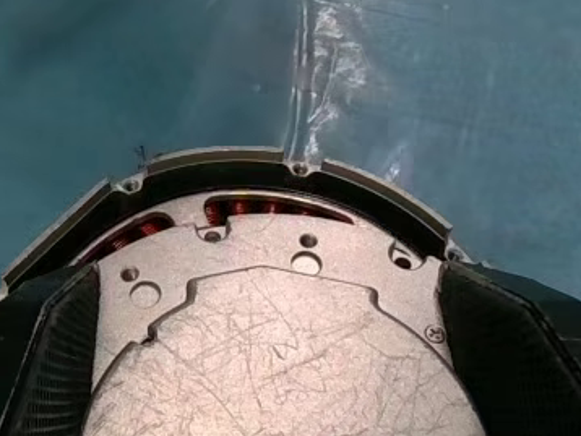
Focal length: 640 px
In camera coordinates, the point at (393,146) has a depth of 6.5 inches.
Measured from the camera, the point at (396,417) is 3.3 inches away.
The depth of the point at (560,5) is 8.0 inches.
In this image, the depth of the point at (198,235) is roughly 4.0 inches.
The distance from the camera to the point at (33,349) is 2.7 inches.
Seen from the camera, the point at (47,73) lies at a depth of 6.4 inches.
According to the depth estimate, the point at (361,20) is 7.5 inches from the camera.
